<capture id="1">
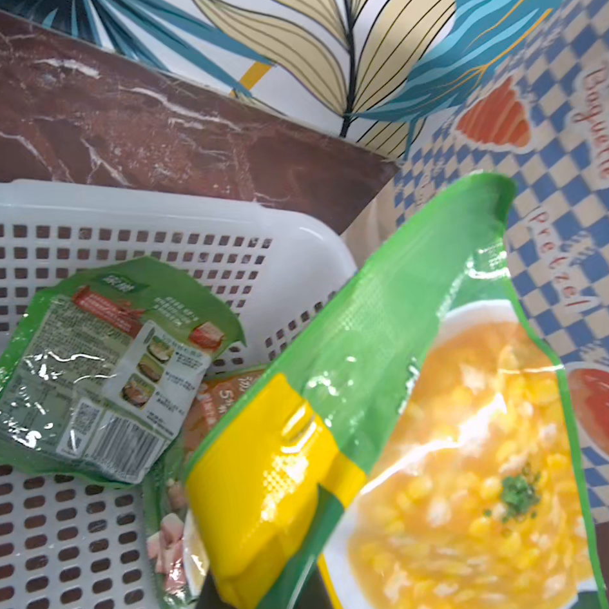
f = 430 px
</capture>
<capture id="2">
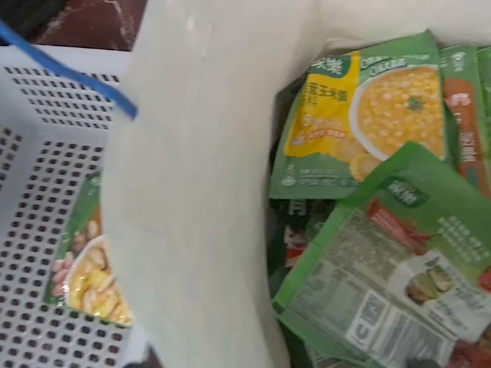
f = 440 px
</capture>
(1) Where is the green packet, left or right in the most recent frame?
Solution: right
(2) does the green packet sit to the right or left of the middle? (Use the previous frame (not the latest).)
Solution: left
